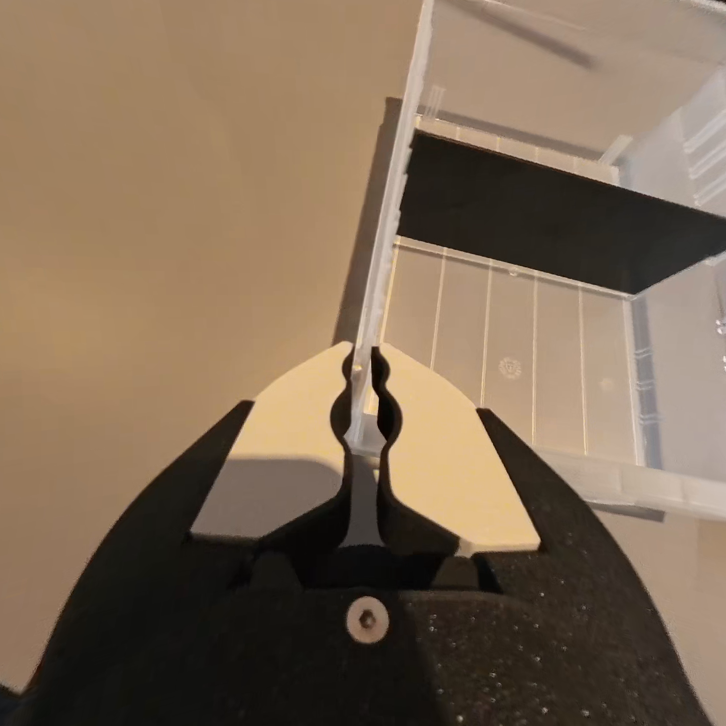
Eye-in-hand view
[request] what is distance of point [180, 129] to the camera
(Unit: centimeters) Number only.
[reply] 26.4
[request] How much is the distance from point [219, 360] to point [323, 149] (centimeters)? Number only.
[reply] 18.1
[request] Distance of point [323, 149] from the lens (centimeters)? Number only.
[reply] 27.7
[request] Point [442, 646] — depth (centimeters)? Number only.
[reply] 4.7
